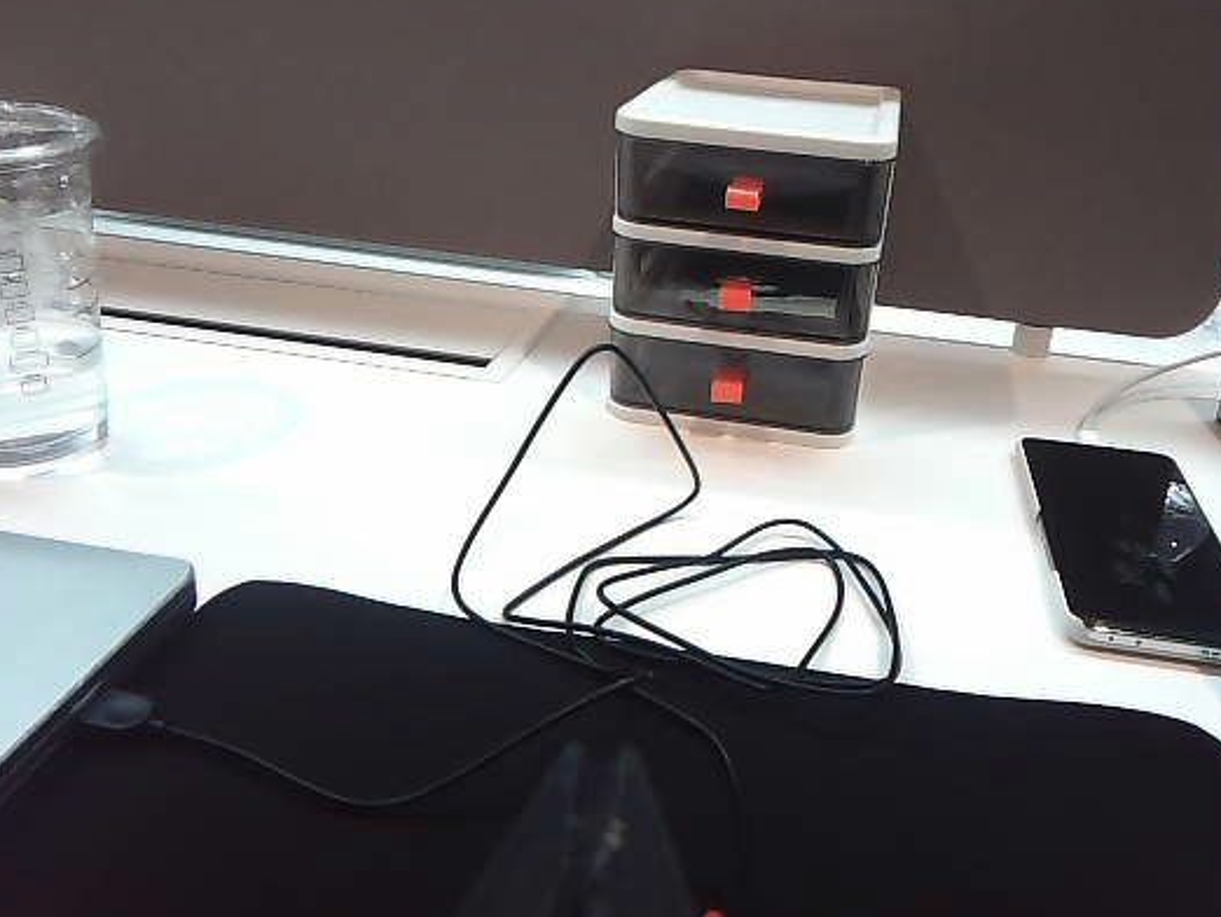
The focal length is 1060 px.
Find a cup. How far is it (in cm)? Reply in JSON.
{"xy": [22, 331], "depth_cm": 43.9}
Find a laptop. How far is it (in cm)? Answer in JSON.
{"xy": [47, 618], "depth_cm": 34.7}
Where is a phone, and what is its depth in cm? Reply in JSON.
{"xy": [1149, 583], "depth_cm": 42.6}
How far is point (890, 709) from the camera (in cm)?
35.5
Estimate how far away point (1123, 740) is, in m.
0.35
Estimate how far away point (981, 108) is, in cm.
61.2
